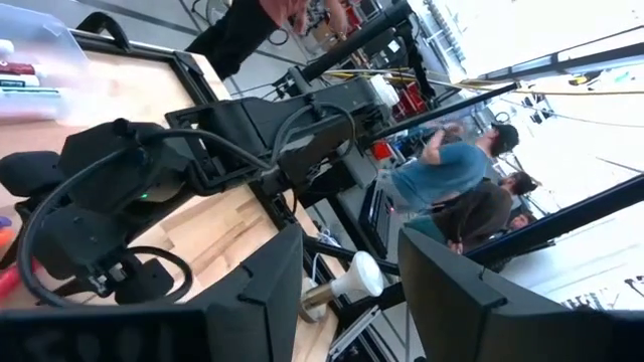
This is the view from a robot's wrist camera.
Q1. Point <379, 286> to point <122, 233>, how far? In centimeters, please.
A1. Just about 49.0 cm.

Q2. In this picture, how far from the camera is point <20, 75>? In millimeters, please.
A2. Point <20, 75> sits about 410 mm away.

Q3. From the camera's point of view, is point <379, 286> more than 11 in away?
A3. yes

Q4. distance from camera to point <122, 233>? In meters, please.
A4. 0.281 m or so.

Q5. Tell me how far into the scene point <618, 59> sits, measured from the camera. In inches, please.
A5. I'd say 74.1 in.

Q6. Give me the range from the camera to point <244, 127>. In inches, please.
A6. It's 11.4 in away.

